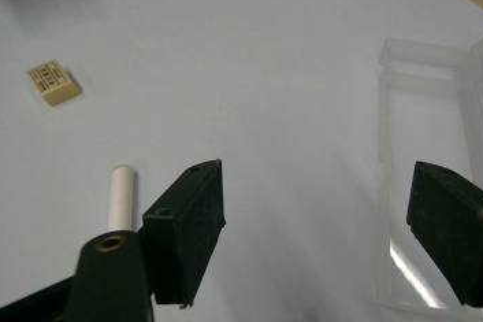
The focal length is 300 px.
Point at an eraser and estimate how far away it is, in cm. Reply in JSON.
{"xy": [56, 87], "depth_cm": 22.0}
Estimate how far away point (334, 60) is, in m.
0.268
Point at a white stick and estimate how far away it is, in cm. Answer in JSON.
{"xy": [121, 182], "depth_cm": 18.6}
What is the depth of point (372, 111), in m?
0.239
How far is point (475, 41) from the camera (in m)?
0.293
